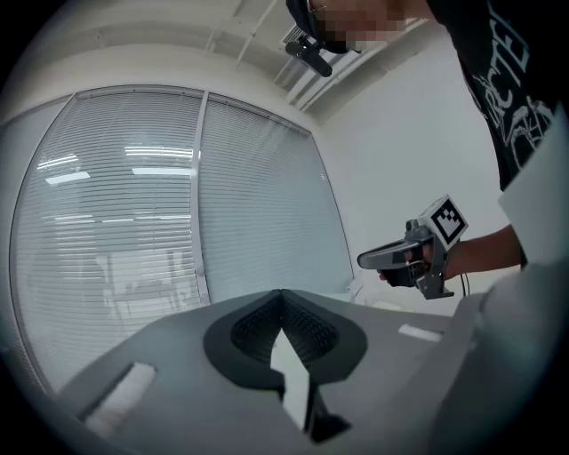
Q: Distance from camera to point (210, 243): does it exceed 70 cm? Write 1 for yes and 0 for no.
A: 0
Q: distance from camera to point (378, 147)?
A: 106 cm
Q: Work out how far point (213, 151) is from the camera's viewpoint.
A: 62 cm
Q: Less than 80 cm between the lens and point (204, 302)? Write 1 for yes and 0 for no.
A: 1
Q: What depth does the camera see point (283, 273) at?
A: 69 cm
